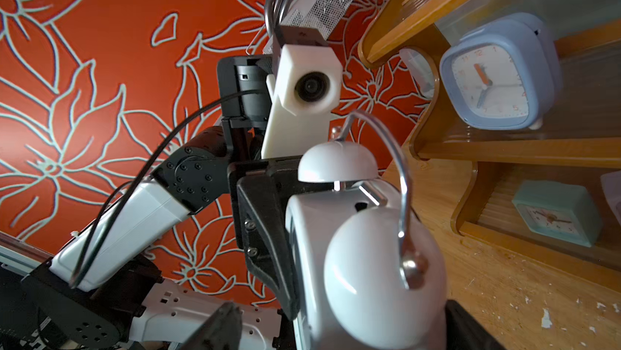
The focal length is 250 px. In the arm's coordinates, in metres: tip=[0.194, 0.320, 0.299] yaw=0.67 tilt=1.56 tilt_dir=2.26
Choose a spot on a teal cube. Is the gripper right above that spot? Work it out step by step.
Teal cube: pixel (555, 214)
Spot straight below the gripper: below the image
Offset right in the image: about 0.102 m
Offset up in the image: about 0.153 m
Image right, in the arm's axes = (cos(yaw), sin(yaw)) = (cos(0.67), sin(0.67)) = (0.784, 0.621)
Image up, in the arm's axes = (-sin(yaw), cos(yaw)) = (-0.621, 0.784)
Move = offset right * image right + offset up * image up = 0.102 * (0.784, 0.621) + 0.153 * (-0.621, 0.784) = (-0.015, 0.183) m
Target = tip + move = (0.194, 0.320) + (-0.015, 0.183) = (0.179, 0.503) m
Distance to move = sqrt((-0.015)^2 + 0.183^2) = 0.184 m
Lined up (within 0.02 m)? 0.184 >= 0.02, so no
